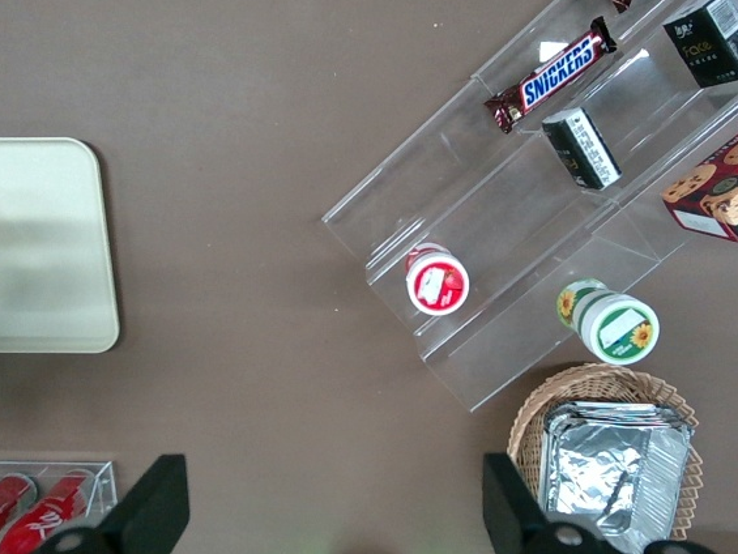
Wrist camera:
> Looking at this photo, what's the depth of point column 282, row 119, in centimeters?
57.6 centimeters
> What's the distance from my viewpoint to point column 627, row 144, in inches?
22.3 inches
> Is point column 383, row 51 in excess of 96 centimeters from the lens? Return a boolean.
false
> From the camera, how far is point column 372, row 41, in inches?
21.8 inches
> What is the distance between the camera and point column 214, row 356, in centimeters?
65.0 centimeters
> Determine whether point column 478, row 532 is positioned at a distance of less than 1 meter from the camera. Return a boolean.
true
